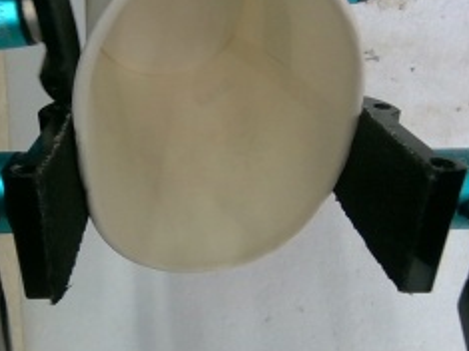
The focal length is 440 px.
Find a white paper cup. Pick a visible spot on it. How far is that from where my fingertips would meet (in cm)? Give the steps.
Where the fingertips would meet: pixel (213, 174), depth ≈ 11.2 cm
White paper cup: pixel (218, 84), depth ≈ 13.6 cm
Ahead = object depth − fingertip depth = 13.6 − 11.2 = 2.4 cm
Right of the fingertips ≈ 0.3 cm
Down from the fingertips ≈ -2.7 cm
Total distance = √(ahead² + right² + down²) = √(2.4² + 0.3² + (-2.7)²) = 3.6 cm
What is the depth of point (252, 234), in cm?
10.3
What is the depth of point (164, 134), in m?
0.124
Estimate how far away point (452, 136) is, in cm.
19.3
